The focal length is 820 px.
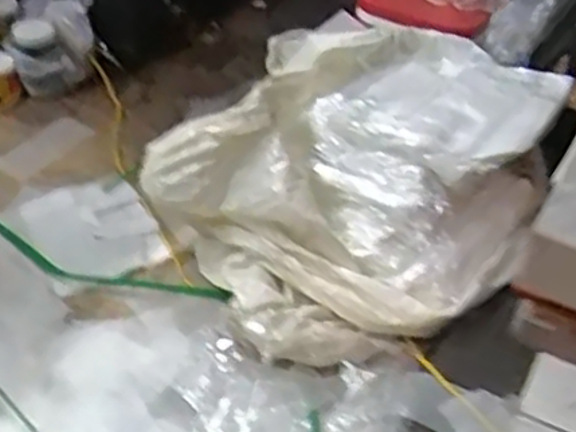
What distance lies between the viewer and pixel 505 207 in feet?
4.986

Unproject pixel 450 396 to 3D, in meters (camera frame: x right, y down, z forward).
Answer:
(0.289, 0.320, 1.458)

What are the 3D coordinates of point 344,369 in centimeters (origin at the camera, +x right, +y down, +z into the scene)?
(9.4, 25.3, 136.8)

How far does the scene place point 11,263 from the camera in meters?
1.772

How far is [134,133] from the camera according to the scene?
6.800ft

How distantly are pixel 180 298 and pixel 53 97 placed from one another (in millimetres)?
839

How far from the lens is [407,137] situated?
61.84 inches

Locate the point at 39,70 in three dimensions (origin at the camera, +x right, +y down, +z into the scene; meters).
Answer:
(-0.619, -0.366, 2.116)

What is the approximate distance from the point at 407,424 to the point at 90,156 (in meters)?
1.020

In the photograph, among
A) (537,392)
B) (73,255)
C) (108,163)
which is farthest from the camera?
(108,163)

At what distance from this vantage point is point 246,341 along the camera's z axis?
1486mm

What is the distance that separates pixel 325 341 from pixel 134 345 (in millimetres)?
386

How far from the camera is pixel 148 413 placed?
1.493 metres

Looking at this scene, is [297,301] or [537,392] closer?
[537,392]

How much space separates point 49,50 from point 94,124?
8.46 inches

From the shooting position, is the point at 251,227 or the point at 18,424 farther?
the point at 251,227

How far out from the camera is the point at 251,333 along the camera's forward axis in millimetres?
1490

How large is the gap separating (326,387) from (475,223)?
41.4cm

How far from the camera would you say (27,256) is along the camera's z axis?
177.8 cm

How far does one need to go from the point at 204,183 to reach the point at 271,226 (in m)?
0.157

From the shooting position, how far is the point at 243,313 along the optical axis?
1.497 m

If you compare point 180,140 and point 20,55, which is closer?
point 180,140

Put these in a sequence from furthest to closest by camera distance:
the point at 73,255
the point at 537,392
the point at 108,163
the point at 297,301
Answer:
the point at 108,163
the point at 73,255
the point at 297,301
the point at 537,392
